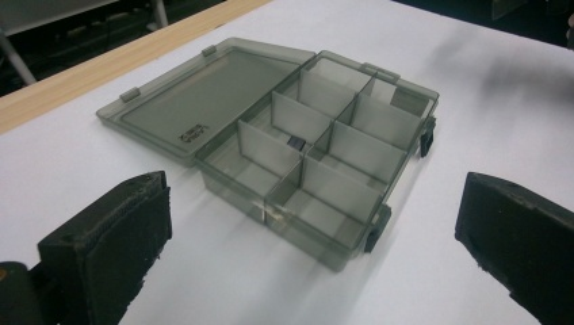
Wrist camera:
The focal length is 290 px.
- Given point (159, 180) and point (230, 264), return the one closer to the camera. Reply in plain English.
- That would be point (159, 180).
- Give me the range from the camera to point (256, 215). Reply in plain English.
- About 224 millimeters from the camera.
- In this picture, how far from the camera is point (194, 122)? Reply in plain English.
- Approximately 291 millimeters.
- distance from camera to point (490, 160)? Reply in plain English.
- 287 millimeters from the camera.
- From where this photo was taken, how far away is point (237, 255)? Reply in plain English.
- Roughly 210 millimeters from the viewpoint.
